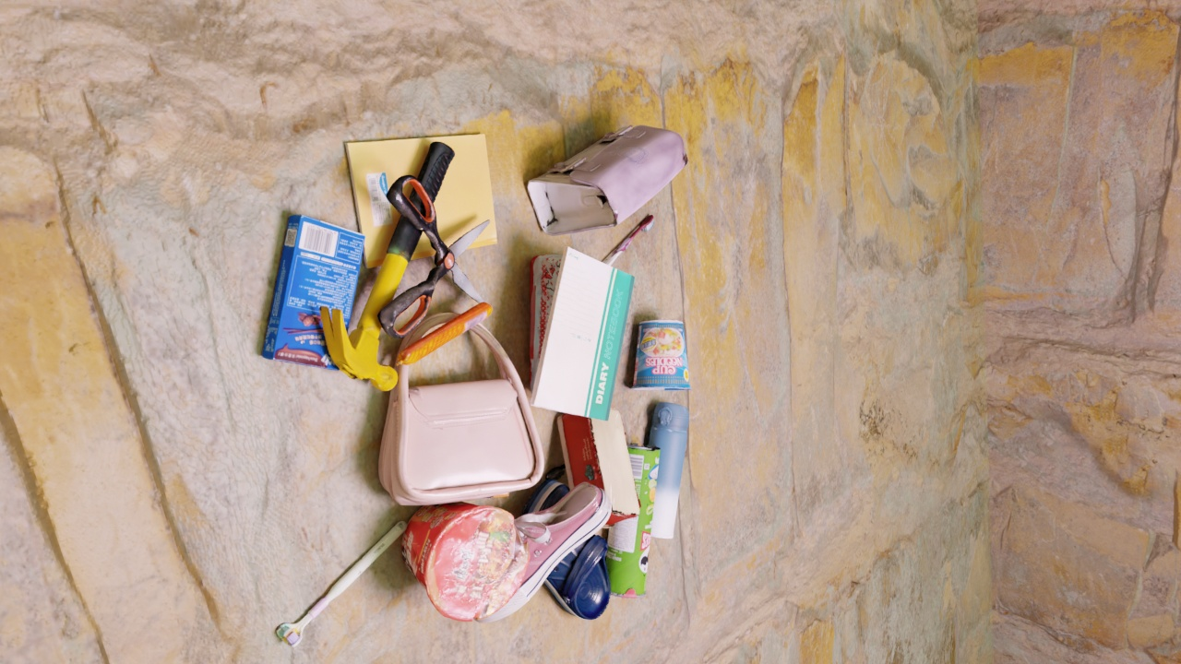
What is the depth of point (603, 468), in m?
1.18
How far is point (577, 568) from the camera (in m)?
1.18
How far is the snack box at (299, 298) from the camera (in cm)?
92.6
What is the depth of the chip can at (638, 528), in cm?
133.6
